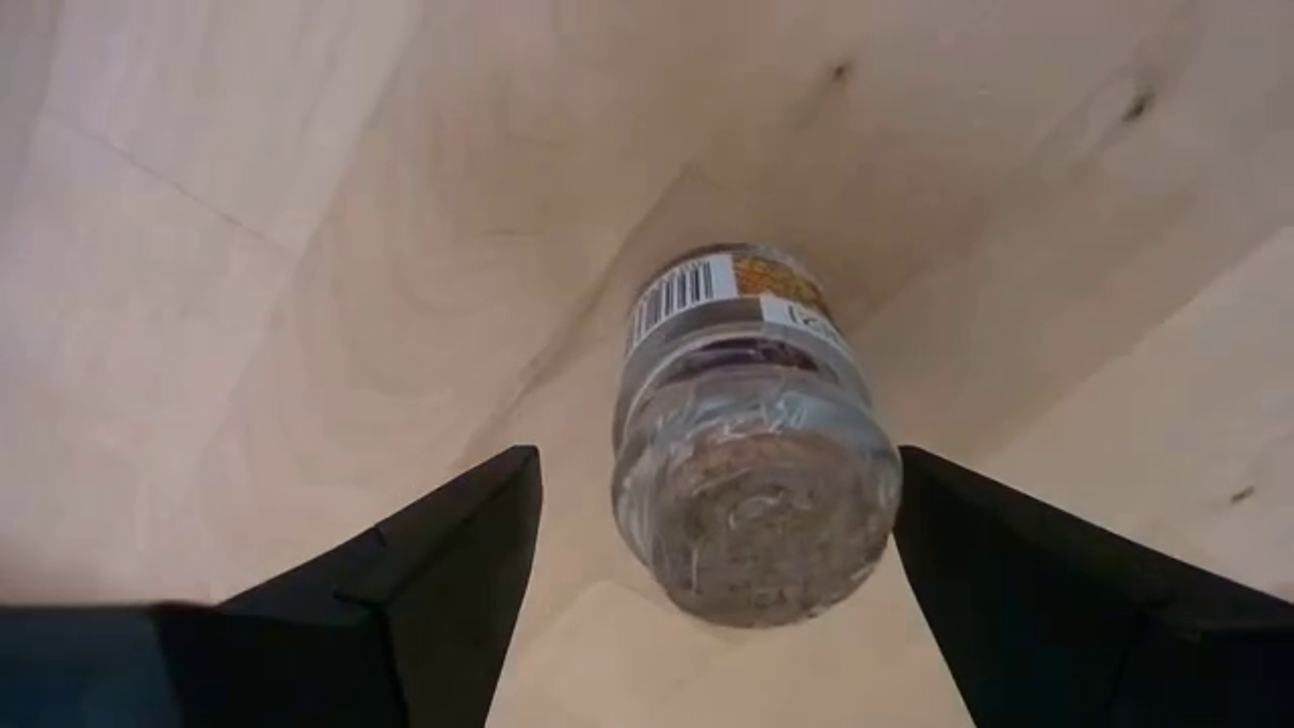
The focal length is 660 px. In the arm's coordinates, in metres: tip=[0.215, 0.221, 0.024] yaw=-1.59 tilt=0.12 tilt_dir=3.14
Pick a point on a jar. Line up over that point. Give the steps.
Jar: pixel (753, 449)
Going straight down, the gripper lands at: (713, 484)
Offset right in the image: about 0.002 m
Offset up in the image: about 0.025 m
Image right, in the arm's axes = (cos(yaw), sin(yaw)) = (cos(-1.59), sin(-1.59)) = (-0.019, -1.000)
Image up, in the arm's axes = (-sin(yaw), cos(yaw)) = (1.000, -0.019)
Move = offset right * image right + offset up * image up = 0.002 * (-0.019, -1.000) + 0.025 * (1.000, -0.019) = (0.025, -0.002) m
Target = tip + move = (0.215, 0.221) + (0.025, -0.002) = (0.240, 0.219) m
Distance to move = sqrt(0.025^2 + (-0.002)^2) = 0.025 m
Lined up before moving (within 0.02 m)? 0.025 >= 0.02, so no
